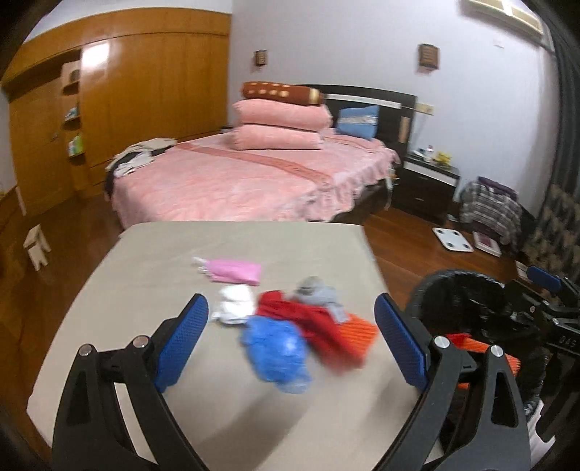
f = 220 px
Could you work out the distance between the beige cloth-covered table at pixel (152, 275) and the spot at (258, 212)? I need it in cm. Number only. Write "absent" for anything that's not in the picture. 42.0
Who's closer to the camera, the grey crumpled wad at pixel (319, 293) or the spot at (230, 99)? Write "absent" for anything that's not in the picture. grey crumpled wad at pixel (319, 293)
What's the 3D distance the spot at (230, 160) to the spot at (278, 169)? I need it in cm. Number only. 31.2
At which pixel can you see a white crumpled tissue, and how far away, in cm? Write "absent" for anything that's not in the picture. (236, 302), 27.3 centimetres
